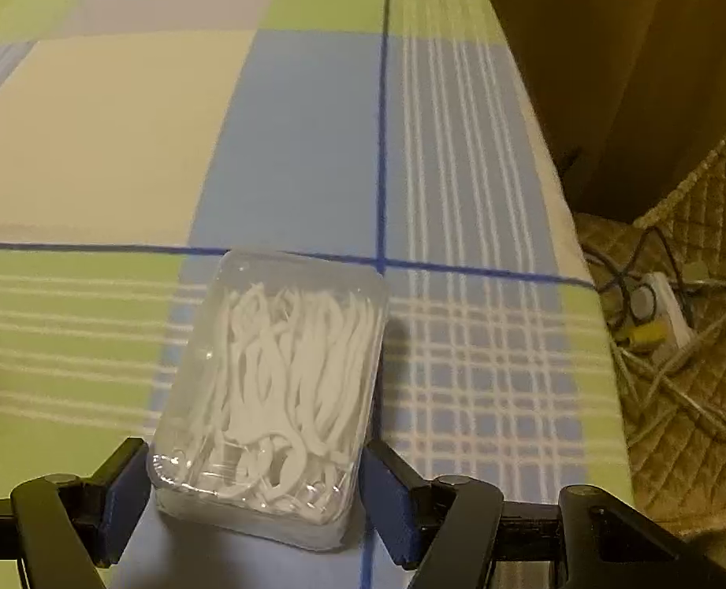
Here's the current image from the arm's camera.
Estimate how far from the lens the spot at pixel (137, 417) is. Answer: The camera is 18 cm from the spot at pixel (137, 417).
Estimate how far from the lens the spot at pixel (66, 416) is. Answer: The camera is 18 cm from the spot at pixel (66, 416).
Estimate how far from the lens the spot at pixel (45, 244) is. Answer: The camera is 22 cm from the spot at pixel (45, 244).
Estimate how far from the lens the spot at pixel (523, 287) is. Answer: The camera is 23 cm from the spot at pixel (523, 287).
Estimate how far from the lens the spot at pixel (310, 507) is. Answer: The camera is 13 cm from the spot at pixel (310, 507).
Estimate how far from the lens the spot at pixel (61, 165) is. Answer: The camera is 25 cm from the spot at pixel (61, 165).
